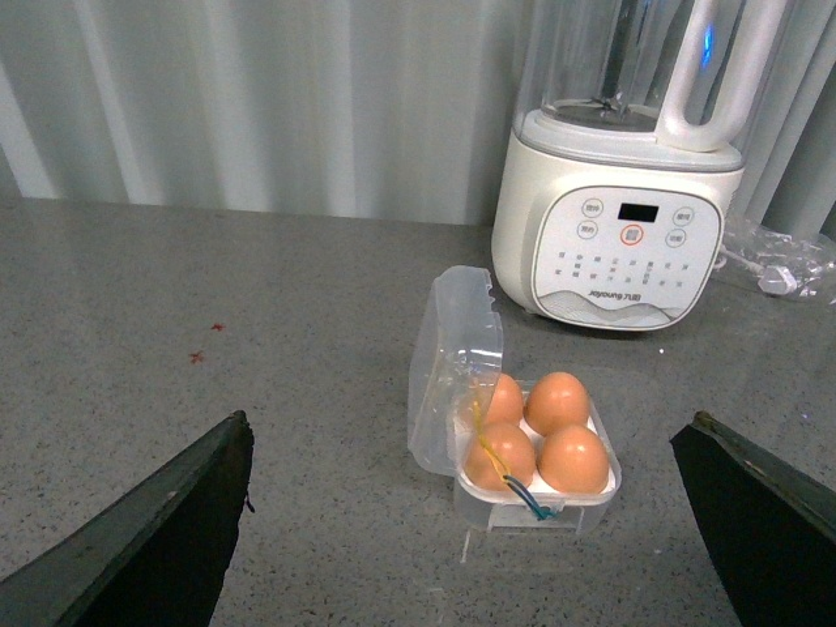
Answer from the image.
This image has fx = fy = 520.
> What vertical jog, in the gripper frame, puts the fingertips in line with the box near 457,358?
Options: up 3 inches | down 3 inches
down 3 inches
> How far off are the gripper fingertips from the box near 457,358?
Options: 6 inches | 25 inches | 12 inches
6 inches
